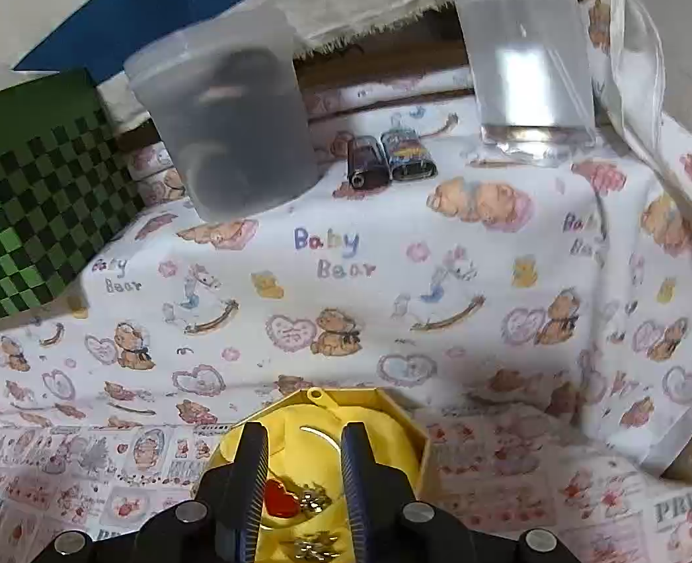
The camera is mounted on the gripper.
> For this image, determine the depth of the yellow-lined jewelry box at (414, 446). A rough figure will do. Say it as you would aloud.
eighteen centimetres
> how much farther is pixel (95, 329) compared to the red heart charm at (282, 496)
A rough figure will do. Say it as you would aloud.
four centimetres
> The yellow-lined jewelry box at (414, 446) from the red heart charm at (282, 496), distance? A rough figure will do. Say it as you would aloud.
eight centimetres
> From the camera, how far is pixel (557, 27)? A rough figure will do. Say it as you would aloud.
sixteen centimetres
